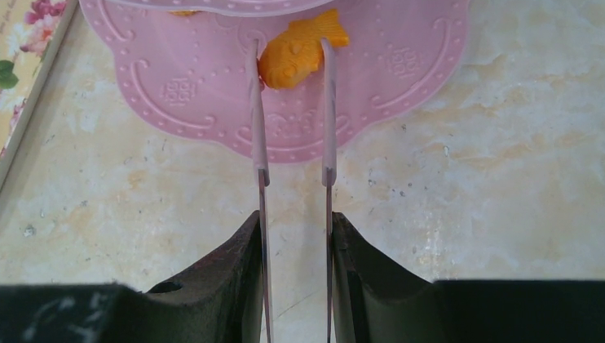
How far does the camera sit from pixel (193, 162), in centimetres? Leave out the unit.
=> 23.9
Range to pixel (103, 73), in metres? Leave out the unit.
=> 0.253
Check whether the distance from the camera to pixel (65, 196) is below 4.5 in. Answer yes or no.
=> no
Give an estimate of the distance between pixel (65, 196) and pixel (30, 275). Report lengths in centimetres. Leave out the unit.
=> 5.9
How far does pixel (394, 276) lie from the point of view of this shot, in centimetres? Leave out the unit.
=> 8.0
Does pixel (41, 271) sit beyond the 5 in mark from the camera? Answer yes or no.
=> yes
